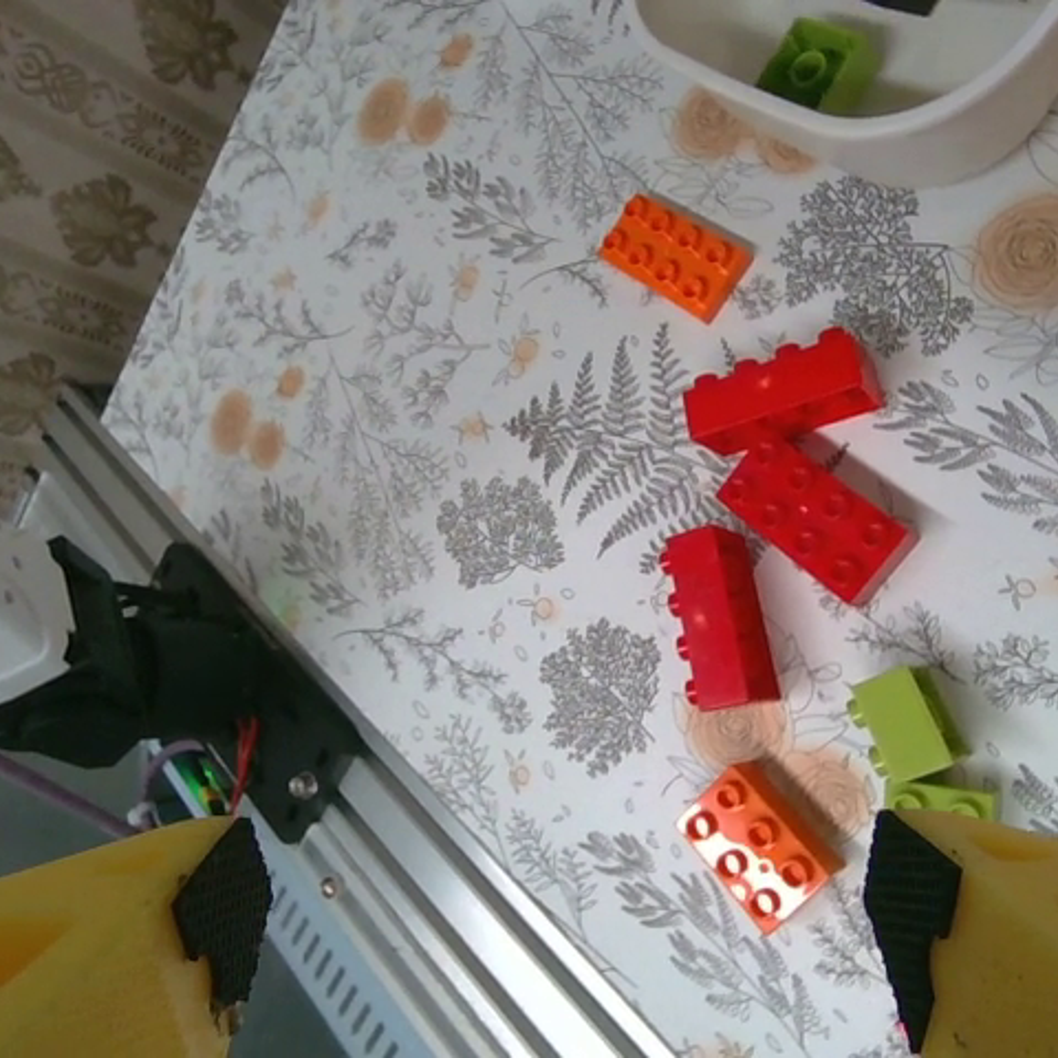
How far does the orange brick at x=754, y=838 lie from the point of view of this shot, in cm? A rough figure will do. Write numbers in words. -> twenty-nine centimetres
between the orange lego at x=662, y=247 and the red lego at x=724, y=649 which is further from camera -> the orange lego
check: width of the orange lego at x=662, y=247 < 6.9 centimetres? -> yes
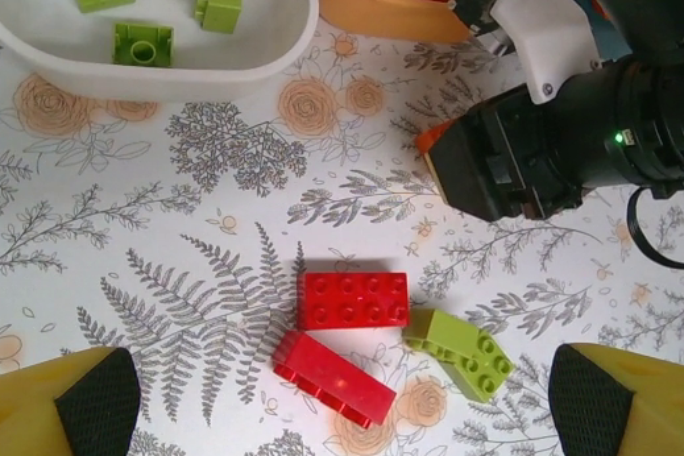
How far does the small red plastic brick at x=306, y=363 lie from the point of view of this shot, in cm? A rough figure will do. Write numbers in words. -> twenty-six centimetres
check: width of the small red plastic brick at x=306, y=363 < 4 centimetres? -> yes
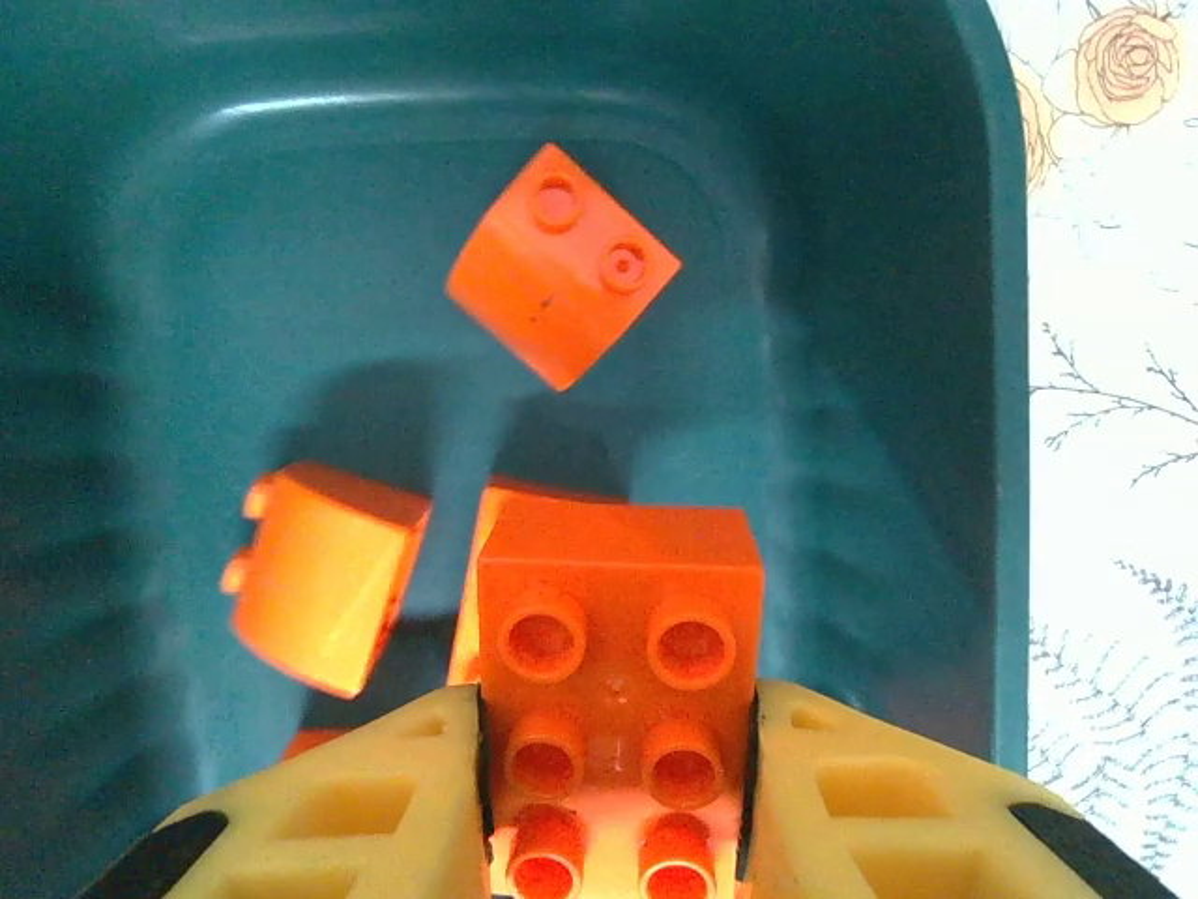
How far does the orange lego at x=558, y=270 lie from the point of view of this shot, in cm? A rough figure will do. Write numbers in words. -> thirteen centimetres
